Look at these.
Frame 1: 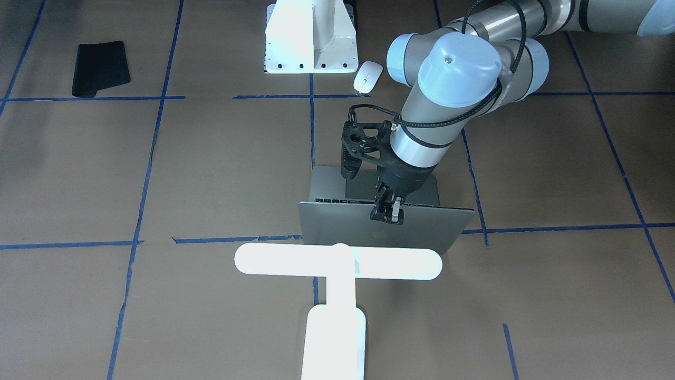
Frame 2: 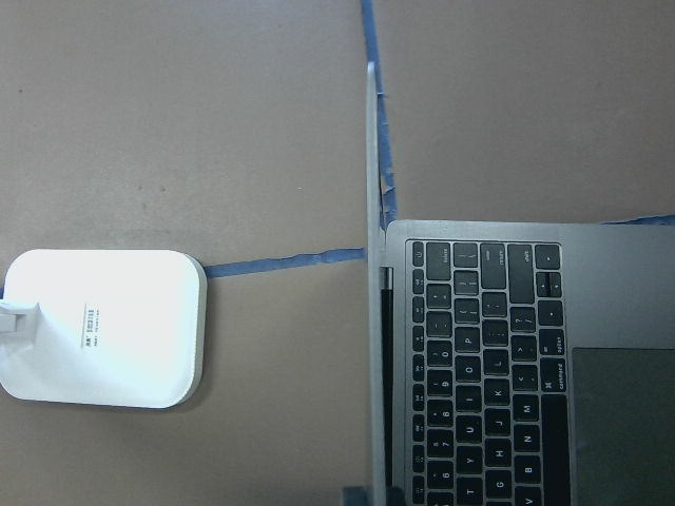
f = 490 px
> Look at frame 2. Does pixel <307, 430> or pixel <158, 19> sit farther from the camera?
pixel <158, 19>
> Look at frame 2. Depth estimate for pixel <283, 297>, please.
14.9 inches
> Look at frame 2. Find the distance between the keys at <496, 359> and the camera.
12.5 inches
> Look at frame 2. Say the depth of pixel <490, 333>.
12.6 inches
